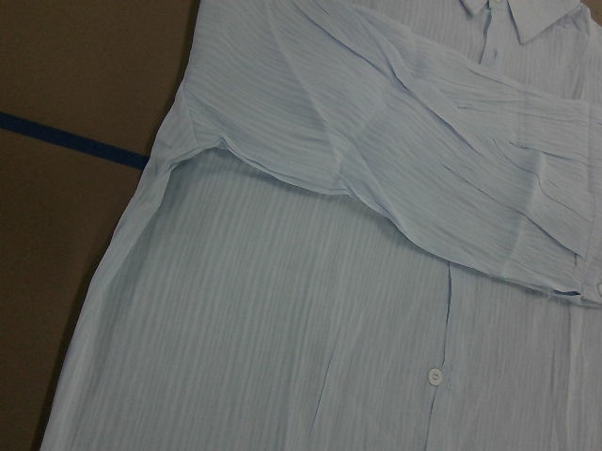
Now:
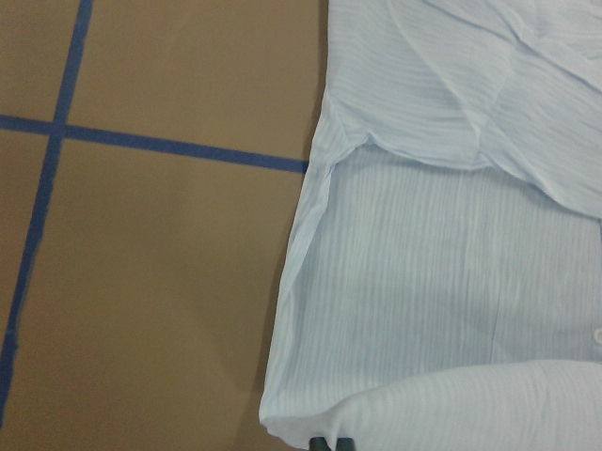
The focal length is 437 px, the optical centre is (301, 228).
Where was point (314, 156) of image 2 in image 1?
[155, 151]
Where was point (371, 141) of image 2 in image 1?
[223, 146]
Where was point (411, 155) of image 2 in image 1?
[267, 168]
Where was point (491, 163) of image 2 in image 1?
[349, 192]
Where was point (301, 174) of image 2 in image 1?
[139, 169]
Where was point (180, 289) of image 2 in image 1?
out of view
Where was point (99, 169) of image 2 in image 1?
out of view
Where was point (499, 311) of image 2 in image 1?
[337, 344]
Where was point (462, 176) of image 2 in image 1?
[319, 199]
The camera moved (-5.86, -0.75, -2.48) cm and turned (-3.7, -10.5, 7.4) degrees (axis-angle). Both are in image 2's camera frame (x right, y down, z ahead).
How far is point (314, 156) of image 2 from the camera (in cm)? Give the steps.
In image 1: (155, 151)
Lens distortion: small
Corrected for the turn = (155, 151) rotated by (3.7, 10.5, -7.4) degrees = (228, 140)
Shift in x = 228 - 314 = -86 px
Pixels from centre = 228 - 301 = -73 px
Depth = (focal length * move right - pixels from centre * move ahead) / shift = (437 * (-5.86) - (-73) * (-2.48)) / (-86) = (-2560.82 - 181.04) / (-86) = -2741.86 / (-86) = 31.9 cm
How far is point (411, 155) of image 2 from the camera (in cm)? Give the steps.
In image 1: (267, 168)
Lens distortion: small
Corrected for the turn = (267, 168) rotated by (3.7, 10.5, -7.4) degrees = (338, 139)
Shift in x = 338 - 411 = -73 px
Pixels from centre = 338 - 301 = 37 px
Depth = (focal length * move right - pixels from centre * move ahead) / shift = (437 * (-5.86) - 37 * (-2.48)) / (-73) = (-2560.82 - (-91.76)) / (-73) = -2469.06 / (-73) = 33.8 cm
